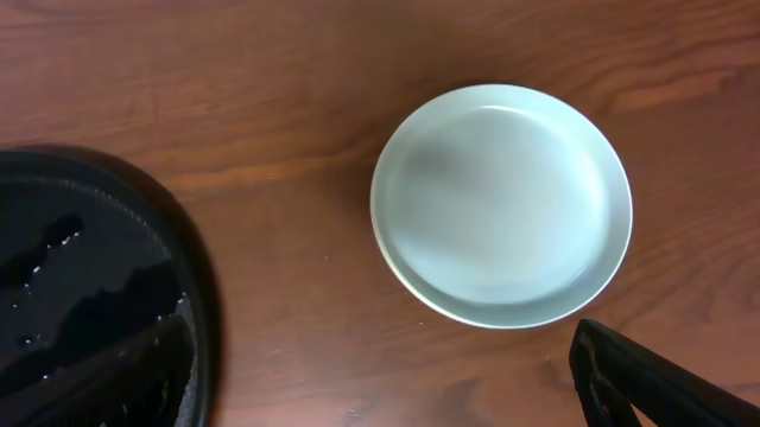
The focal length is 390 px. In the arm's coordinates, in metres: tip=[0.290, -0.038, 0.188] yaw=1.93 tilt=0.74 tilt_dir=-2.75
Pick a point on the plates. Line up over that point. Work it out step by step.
Plates: at (501, 203)
Where the gripper would land: (384, 341)
Error right in the picture: about 0.093 m
Error up in the picture: about 0.106 m
Picture right, in the arm's axes = (cos(yaw), sin(yaw)) = (cos(1.93), sin(1.93)) = (-0.352, 0.936)
Picture up, in the arm's axes = (-sin(yaw), cos(yaw)) = (-0.936, -0.352)
Move = error right * picture right + error up * picture up = 0.093 * (-0.352, 0.936) + 0.106 * (-0.936, -0.352) = (-0.132, 0.050) m
Target = tip + move = (0.290, -0.038) + (-0.132, 0.050) = (0.158, 0.012) m
Distance to move = sqrt((-0.132)^2 + 0.050^2) = 0.141 m
Lined up before moving (within 0.02 m)? 0.141 >= 0.02, so no
